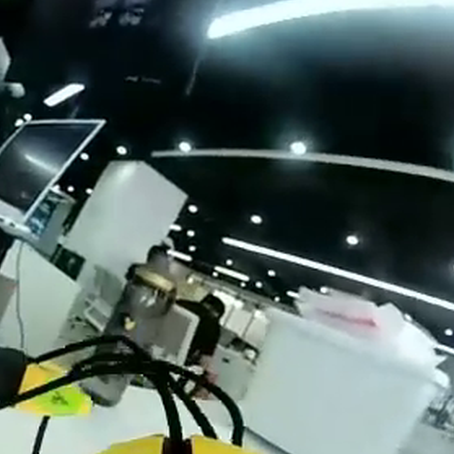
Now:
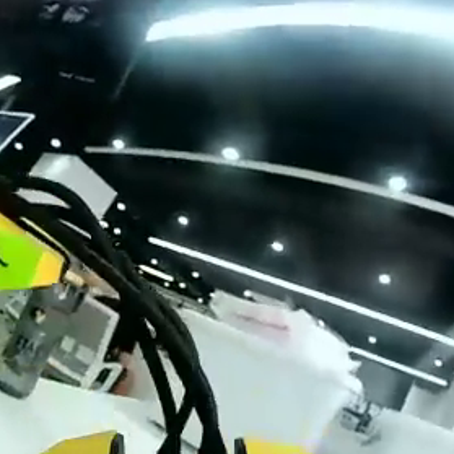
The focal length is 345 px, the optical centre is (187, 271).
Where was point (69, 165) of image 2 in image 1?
[136, 171]
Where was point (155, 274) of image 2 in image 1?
[231, 274]
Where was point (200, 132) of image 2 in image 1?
[266, 128]
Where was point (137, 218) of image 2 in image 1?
[209, 220]
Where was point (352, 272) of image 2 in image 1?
[426, 263]
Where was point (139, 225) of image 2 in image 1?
[211, 226]
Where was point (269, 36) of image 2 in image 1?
[320, 26]
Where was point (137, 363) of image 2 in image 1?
[215, 366]
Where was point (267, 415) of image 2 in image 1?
[356, 414]
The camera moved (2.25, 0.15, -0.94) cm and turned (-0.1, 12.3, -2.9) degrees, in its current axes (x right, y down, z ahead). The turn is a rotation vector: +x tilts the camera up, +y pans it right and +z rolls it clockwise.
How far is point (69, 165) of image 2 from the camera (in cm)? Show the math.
Match in image 1: (136, 171)
Lens distortion: too large to triangulate
Depth by eye ≈ 472.6 cm
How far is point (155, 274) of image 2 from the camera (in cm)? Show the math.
Match in image 1: (231, 274)
Lens distortion: small
With the camera's turn undone = (231, 274) rotated by (0.1, -12.3, 2.9) degrees = (156, 274)
Parallax in x = 156 − 155 = 1 px, too small to triangulate
Depth by eye ≈ 566.8 cm
